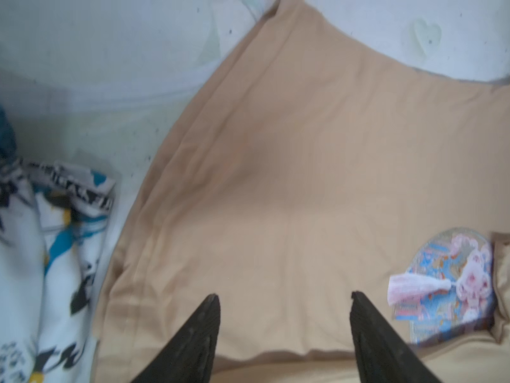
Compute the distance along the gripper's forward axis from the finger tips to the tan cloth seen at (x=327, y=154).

109 millimetres

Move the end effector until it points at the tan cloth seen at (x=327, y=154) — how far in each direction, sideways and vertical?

Right: 36 millimetres; up: 28 millimetres

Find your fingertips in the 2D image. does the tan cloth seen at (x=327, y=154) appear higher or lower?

Higher

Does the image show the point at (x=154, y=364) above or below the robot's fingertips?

Below

